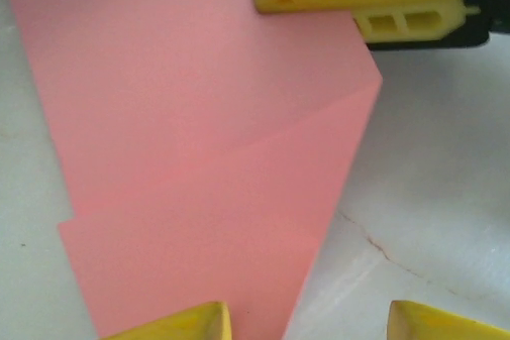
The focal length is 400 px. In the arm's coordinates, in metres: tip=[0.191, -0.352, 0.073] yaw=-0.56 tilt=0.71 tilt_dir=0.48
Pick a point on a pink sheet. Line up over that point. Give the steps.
Pink sheet: pixel (206, 118)
Where the gripper would land: (246, 290)
Offset right in the image ≈ -0.019 m
Offset up in the image ≈ 0.058 m
Image right, in the arm's axes = (cos(yaw), sin(yaw)) = (cos(-0.56), sin(-0.56)) = (0.847, -0.531)
Image up, in the arm's axes = (-sin(yaw), cos(yaw)) = (0.531, 0.847)
Move = offset right × image right + offset up × image up = -0.019 × (0.847, -0.531) + 0.058 × (0.531, 0.847) = (0.015, 0.059) m
Target = tip + move = (0.191, -0.352) + (0.015, 0.059) = (0.206, -0.293) m
Length of the move = √(0.015² + 0.059²) = 0.061 m
Lined up already (within 0.02 m)? 0.061 ≥ 0.02, so no
